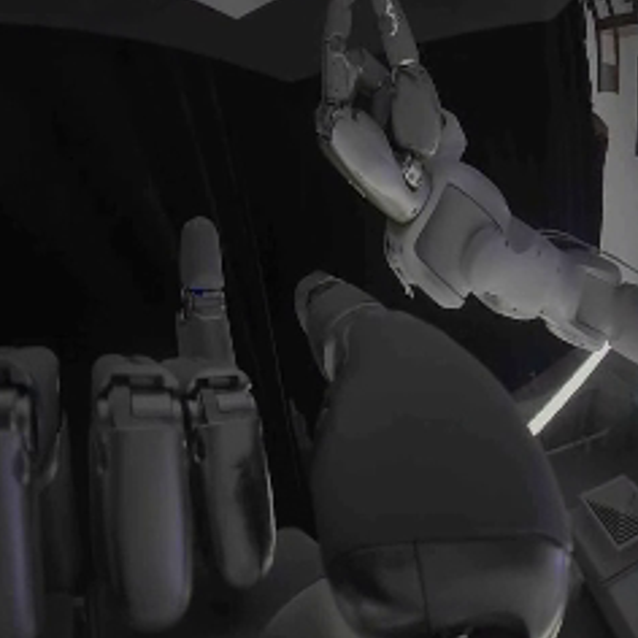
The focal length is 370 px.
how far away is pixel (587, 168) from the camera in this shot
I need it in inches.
Depth: 62.9 inches.
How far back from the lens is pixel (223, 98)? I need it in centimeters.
About 82.9 centimeters.
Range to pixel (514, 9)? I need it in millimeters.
About 542 millimeters from the camera.
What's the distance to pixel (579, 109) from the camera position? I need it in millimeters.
Its depth is about 1503 millimeters.
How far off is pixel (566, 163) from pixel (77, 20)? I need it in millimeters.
It's about 1970 millimeters.
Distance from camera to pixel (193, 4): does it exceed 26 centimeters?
yes
